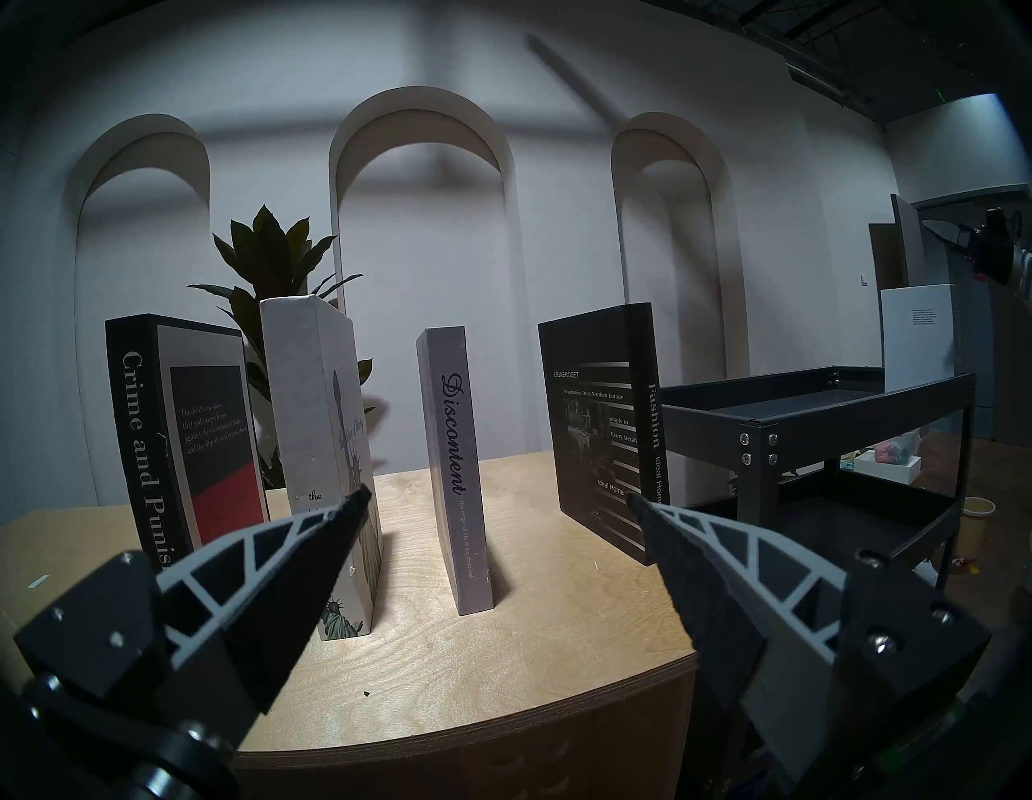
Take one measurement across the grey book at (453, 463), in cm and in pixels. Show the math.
Real span ≈ 23.8 cm
Endpoints: (439, 327), (470, 613)
Apparent span = √((470 - 439)² + (613 - 327)²) = 288 px
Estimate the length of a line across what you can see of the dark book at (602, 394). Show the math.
Real span ≈ 24.7 cm
Endpoints: (594, 311), (619, 548)
Apparent span = √((619 - 594)² + (548 - 311)²) = 238 px
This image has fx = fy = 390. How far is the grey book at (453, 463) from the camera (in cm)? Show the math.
Distance = focal length × real span / apparent span = 390 × 23.8 / 288 = 32.2 cm
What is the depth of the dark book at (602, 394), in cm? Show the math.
Distance = focal length × real span / apparent span = 390 × 24.7 / 238 = 40.5 cm
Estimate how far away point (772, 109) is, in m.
2.079
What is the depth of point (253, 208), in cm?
141.2
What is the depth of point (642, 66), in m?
1.824
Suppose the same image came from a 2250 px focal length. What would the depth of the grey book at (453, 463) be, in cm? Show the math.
Distance = focal length × real span / apparent span = 2250 × 23.8 / 288 = 185.9 cm
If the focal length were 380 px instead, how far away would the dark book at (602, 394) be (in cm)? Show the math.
Distance = focal length × real span / apparent span = 380 × 24.7 / 238 = 39.4 cm
